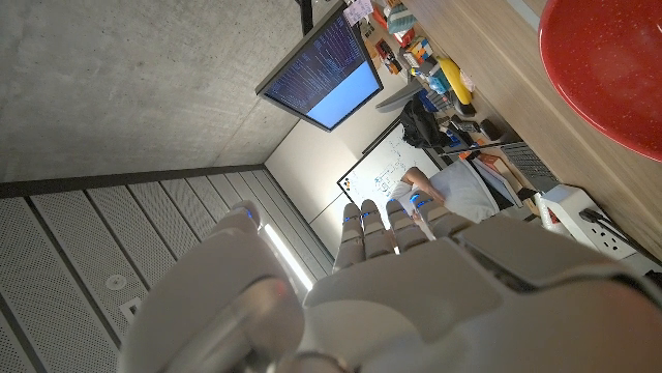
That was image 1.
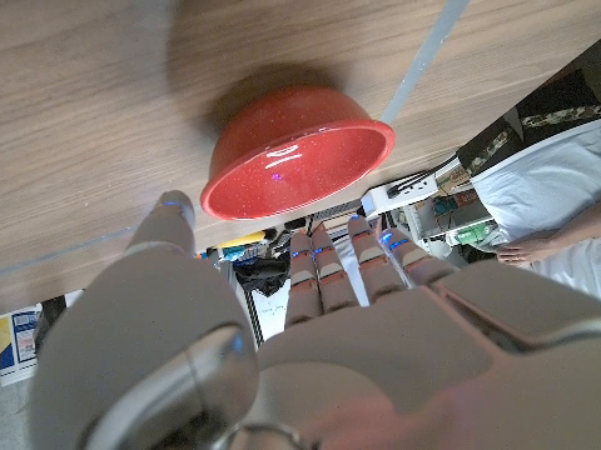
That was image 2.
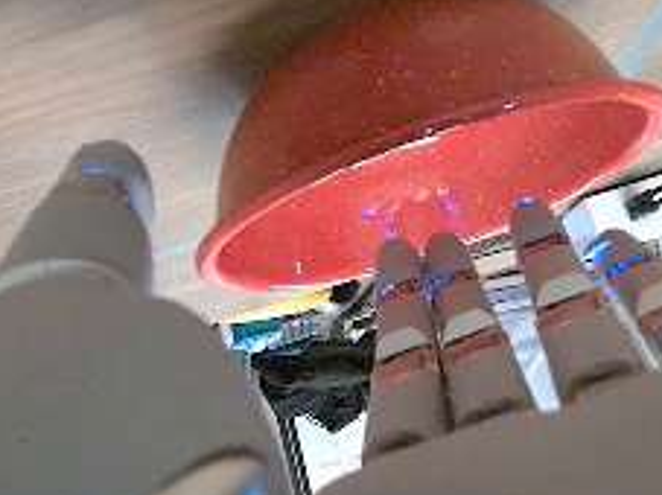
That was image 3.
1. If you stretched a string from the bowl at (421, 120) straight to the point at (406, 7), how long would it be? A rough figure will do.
4 cm
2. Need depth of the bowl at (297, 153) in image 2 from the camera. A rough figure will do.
29 cm
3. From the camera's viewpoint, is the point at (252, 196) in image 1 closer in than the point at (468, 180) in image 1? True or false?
false
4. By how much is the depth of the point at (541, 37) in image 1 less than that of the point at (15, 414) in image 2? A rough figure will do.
75 cm
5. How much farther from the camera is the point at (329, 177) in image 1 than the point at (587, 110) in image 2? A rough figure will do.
144 cm
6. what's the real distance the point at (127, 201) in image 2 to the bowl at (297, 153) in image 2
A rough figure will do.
19 cm
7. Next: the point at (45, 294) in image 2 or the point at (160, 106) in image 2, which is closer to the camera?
the point at (160, 106) in image 2
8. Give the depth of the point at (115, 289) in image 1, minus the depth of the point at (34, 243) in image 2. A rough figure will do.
79 cm
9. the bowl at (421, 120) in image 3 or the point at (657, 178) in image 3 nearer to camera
the bowl at (421, 120) in image 3
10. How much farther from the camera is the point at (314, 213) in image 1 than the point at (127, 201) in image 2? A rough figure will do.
236 cm
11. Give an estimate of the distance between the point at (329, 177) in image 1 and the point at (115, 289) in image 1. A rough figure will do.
185 cm
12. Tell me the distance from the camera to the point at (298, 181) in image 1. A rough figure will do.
266 cm
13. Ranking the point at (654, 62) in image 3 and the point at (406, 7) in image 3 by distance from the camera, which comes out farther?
the point at (654, 62) in image 3
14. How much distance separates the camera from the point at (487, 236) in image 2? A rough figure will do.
166 cm
